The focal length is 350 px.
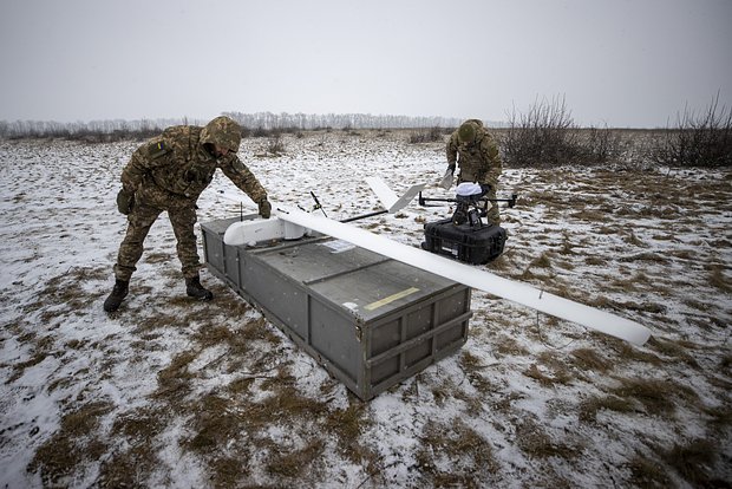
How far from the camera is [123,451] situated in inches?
72.9

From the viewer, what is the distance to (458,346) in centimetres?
272

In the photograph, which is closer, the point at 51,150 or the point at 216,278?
the point at 216,278

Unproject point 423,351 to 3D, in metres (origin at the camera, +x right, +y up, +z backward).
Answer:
(0.41, -0.76, -2.48)

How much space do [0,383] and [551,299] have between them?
139 inches

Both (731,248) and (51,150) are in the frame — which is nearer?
(731,248)

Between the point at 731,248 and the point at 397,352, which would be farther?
the point at 731,248

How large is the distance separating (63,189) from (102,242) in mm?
5169

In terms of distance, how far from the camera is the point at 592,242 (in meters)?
4.96

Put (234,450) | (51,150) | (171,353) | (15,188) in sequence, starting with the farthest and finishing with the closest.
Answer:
(51,150) > (15,188) > (171,353) > (234,450)

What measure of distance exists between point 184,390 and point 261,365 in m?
0.50

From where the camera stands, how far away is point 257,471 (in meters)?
1.75

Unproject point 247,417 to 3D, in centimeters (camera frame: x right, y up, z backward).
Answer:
(-70, -103, -208)

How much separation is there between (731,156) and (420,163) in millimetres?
9236

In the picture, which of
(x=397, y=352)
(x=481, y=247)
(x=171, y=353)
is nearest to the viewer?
(x=397, y=352)

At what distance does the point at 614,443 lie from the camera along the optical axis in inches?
76.0

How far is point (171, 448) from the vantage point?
1.87 meters

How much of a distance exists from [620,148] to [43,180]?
2053 cm

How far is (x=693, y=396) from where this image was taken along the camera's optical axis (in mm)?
2227

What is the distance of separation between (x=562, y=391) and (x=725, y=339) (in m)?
1.65

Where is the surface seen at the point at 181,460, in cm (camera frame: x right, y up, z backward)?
(-95, -111, -181)

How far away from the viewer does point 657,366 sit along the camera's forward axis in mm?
2516

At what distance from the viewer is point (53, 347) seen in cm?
270
